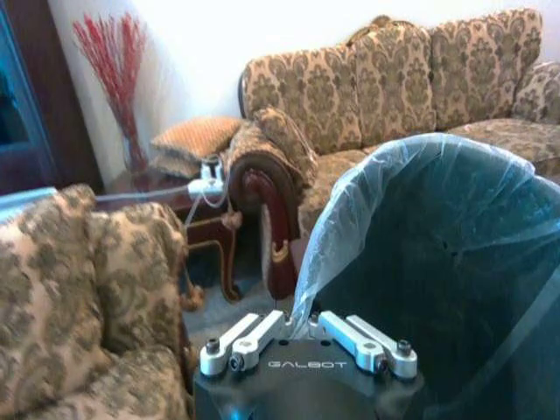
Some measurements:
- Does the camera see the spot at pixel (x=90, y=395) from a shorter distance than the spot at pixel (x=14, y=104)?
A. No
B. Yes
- B
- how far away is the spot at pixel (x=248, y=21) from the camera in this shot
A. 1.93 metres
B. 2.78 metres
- A
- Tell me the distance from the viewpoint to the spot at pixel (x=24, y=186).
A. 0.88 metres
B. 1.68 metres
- B
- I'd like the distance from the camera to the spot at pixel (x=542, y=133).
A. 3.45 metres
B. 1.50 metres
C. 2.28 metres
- B
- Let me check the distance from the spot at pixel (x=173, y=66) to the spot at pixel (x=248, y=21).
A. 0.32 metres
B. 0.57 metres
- B
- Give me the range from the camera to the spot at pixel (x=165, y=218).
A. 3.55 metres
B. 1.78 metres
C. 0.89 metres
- C
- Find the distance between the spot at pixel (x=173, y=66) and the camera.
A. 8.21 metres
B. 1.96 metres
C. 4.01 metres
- B
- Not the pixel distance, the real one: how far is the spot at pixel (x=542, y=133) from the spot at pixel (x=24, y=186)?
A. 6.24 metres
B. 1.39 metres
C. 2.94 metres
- C
